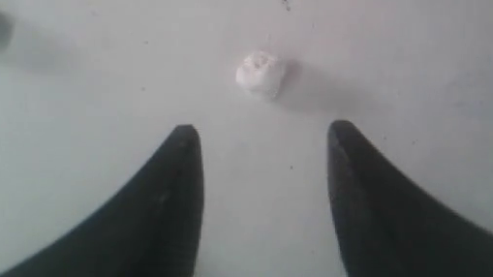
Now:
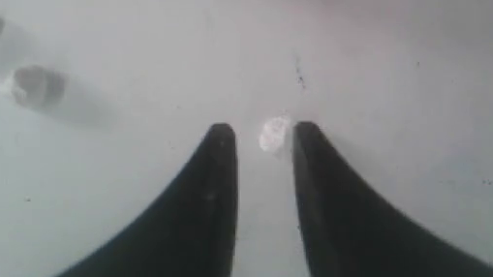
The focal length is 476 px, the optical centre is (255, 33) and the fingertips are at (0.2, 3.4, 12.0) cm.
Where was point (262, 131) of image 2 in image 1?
[241, 66]
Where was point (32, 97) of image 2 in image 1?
out of view
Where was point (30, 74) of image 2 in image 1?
out of view
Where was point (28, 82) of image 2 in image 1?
out of view
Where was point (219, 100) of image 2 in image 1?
[190, 33]
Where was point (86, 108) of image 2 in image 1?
[38, 51]
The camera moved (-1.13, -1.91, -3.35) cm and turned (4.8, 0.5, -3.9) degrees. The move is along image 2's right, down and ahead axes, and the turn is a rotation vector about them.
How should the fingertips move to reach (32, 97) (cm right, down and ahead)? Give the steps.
In image 1: out of view, so can't triangulate
Depth by eye ≈ 22.4 cm
Right of the camera = (x − centre x) × depth ÷ focal length = (32 − 255) × 22.4 ÷ 476 = -10.5 cm
Down from the camera = (y − centre y) × depth ÷ focal length = (97 − 33) × 22.4 ÷ 476 = 3.0 cm
Offset = (right, down, depth) − fingertips = (-10.5, 3.0, 22.4) − (0.2, 3.4, 12.0) = (-10.7, -0.4, 10.4) cm
If I closed now, would that point be between the fingertips? no
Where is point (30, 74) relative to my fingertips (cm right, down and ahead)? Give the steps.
In image 1: out of view, so can't triangulate
Depth by eye ≈ 22.7 cm
Right of the camera = (x − centre x) × depth ÷ focal length = (30 − 255) × 22.7 ÷ 476 = -10.7 cm
Down from the camera = (y − centre y) × depth ÷ focal length = (74 − 33) × 22.7 ÷ 476 = 2.0 cm
Offset = (right, down, depth) − fingertips = (-10.7, 2.0, 22.7) − (0.2, 3.4, 12.0) = (-10.9, -1.4, 10.7) cm
If I closed now, would that point be between the fingertips? no
